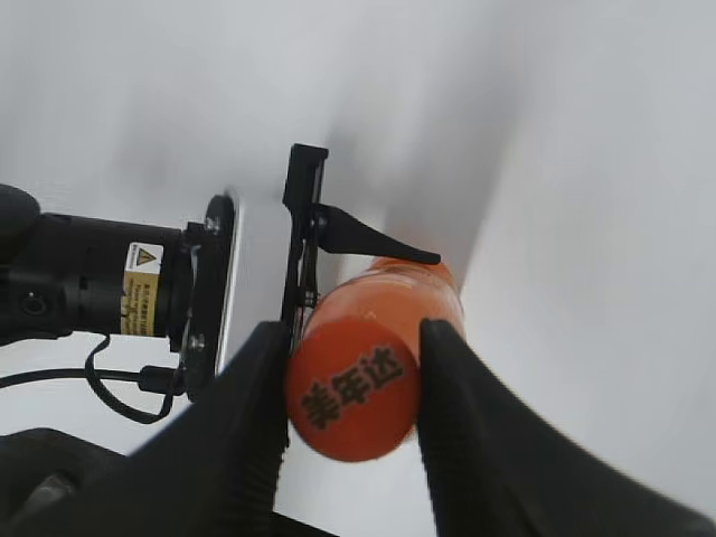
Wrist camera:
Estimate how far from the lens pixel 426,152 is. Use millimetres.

360 millimetres.

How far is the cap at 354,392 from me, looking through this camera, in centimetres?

11 centimetres.

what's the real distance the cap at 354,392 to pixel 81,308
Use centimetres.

20 centimetres.

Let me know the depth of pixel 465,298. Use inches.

14 inches.

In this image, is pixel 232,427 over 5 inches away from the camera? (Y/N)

N.

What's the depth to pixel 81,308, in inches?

10 inches.

